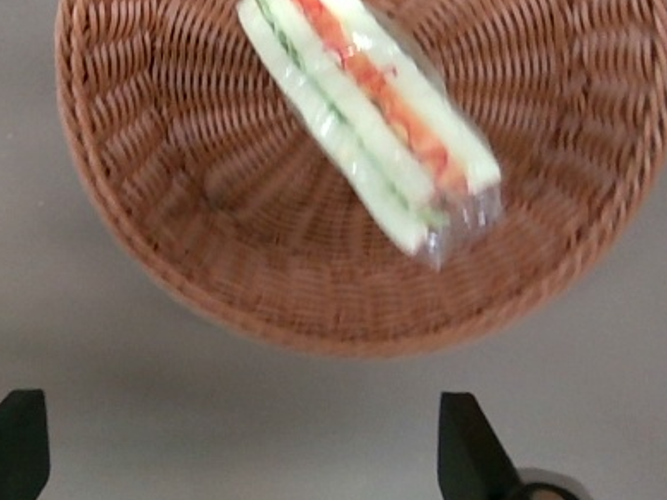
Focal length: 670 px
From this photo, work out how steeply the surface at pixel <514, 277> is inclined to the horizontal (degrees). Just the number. 57
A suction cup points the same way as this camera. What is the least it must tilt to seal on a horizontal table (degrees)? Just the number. 27
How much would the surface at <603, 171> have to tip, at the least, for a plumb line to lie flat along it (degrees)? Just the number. 29
